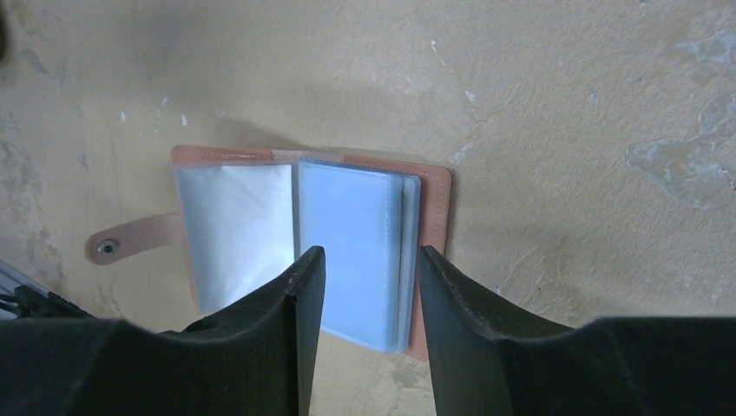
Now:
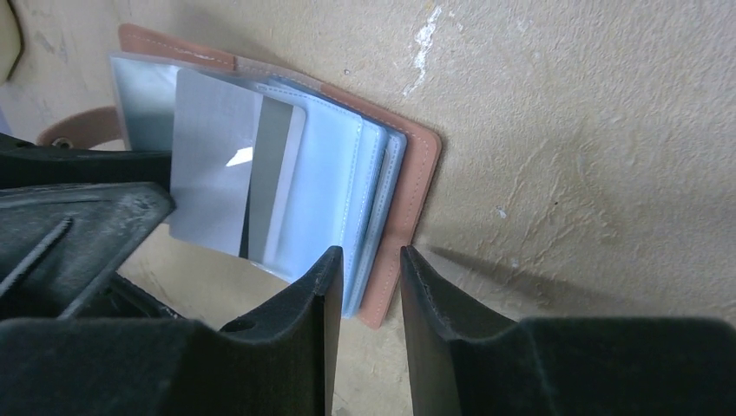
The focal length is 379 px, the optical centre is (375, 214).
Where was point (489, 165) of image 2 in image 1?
[493, 256]
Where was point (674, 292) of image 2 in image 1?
hidden
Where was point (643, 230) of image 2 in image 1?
[596, 314]
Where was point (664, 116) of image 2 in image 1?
[614, 245]
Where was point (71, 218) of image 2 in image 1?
moved
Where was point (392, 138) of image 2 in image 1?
moved
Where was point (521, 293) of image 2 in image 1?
hidden
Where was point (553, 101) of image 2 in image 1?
[545, 222]
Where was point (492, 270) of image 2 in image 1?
hidden
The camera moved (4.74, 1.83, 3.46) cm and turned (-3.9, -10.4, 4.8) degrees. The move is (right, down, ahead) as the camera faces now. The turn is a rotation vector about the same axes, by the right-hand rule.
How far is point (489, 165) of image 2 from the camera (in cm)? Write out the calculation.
Same point in image 1: (493, 256)
Lens distortion: small
Without the rotation = (493, 256) rotated by (3.9, 10.4, -4.8) degrees = (575, 219)
Shift in x = 575 − 489 = 86 px
Pixels from centre = 575 − 375 = 200 px
Depth = (focal length × move right − pixels from centre × move ahead) ÷ shift = (379 × 4.74 − 200 × 3.46) ÷ 86 = (1796.46 − 692) ÷ 86 = 1104.46 ÷ 86 = 12.8 cm
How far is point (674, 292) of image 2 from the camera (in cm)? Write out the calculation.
Same point in image 1: hidden, so can't triangulate
Depth ≈ 10.7 cm
